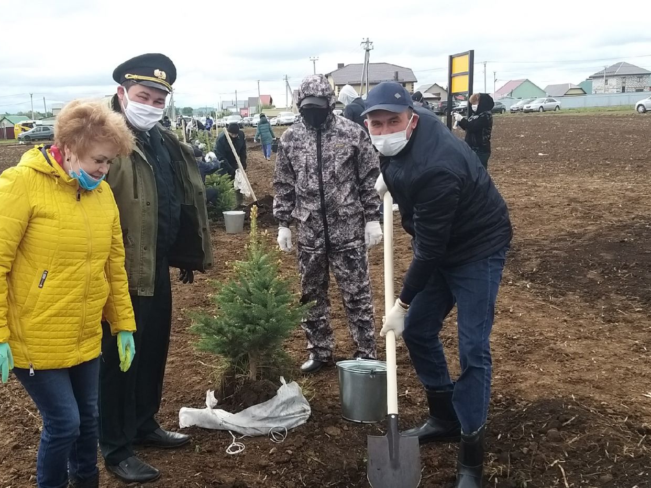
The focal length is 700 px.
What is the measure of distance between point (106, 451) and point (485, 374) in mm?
1795

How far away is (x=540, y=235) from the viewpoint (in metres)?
8.47

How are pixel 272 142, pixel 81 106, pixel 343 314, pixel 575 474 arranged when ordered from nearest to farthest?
pixel 81 106
pixel 575 474
pixel 343 314
pixel 272 142

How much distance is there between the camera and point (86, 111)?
243 cm

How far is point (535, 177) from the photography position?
1407cm

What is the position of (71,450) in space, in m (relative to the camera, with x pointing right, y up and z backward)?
(-1.06, -0.86, -2.88)

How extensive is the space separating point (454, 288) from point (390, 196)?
56cm

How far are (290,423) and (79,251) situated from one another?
1.74 meters

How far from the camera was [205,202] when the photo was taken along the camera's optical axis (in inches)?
136

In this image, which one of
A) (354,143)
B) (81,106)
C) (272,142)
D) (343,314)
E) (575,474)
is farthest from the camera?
(272,142)

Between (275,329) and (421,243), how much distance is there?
117cm

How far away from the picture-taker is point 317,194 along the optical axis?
4434mm

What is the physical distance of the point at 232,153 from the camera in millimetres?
12286

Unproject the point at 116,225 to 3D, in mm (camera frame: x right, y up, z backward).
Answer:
(-837, 72, -2765)

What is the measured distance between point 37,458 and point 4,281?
28.7 inches

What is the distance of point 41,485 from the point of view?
267 centimetres

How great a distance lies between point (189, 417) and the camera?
12.5 feet

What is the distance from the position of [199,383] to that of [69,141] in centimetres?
243

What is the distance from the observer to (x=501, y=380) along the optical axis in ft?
14.6

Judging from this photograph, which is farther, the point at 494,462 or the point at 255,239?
the point at 255,239

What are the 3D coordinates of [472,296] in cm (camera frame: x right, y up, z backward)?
(64, -23, -313)

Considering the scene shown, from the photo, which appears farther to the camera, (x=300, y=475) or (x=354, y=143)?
(x=354, y=143)

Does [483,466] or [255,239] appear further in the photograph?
[255,239]
